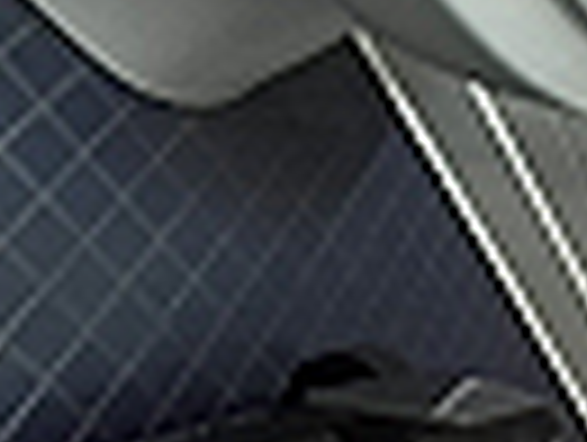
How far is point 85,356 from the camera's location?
676 mm

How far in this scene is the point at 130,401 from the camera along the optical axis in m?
0.702

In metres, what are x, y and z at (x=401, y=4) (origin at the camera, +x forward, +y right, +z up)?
(0.420, 0.057, 0.113)

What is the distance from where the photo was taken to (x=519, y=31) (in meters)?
0.409

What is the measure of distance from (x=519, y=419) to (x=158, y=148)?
39.2 centimetres

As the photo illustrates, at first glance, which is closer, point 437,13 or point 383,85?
point 437,13

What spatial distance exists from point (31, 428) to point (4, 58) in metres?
0.291

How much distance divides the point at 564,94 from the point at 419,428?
0.253 metres

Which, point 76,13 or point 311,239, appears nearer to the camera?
point 76,13

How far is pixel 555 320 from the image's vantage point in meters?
1.183

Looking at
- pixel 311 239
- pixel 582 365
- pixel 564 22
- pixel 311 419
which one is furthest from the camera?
pixel 582 365

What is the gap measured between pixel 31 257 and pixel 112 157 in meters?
0.114

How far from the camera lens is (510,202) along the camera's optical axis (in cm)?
105.3

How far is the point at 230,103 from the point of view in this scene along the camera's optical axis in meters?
0.813

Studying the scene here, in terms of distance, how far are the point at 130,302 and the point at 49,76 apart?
20.1cm

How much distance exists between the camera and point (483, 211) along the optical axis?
1089 mm

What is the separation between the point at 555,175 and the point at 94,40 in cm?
58.8

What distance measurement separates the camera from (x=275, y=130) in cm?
85.1

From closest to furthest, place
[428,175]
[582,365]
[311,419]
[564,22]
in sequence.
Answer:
1. [564,22]
2. [311,419]
3. [428,175]
4. [582,365]

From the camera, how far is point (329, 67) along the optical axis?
0.924 meters

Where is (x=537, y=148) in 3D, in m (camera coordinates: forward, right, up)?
(0.976, 0.299, 0.089)

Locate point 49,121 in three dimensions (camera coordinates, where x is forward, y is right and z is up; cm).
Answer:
(67.5, -19.8, 8.1)
